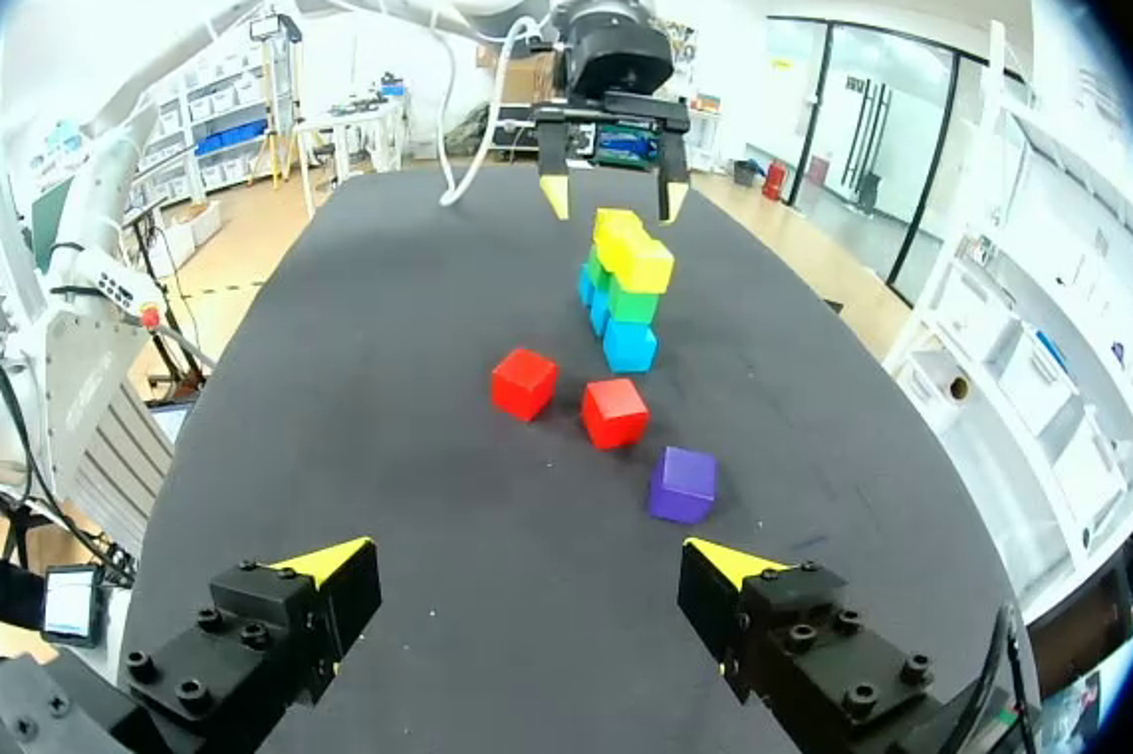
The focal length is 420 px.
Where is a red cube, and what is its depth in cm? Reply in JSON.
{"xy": [614, 411], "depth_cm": 24.0}
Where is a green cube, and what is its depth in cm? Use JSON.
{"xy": [631, 308], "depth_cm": 29.2}
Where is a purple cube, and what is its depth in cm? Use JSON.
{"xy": [683, 481], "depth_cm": 20.7}
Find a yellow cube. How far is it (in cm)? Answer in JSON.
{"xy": [647, 272], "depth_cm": 27.2}
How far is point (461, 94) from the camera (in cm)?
329.4
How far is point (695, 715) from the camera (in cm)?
14.3
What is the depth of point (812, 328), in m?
0.385
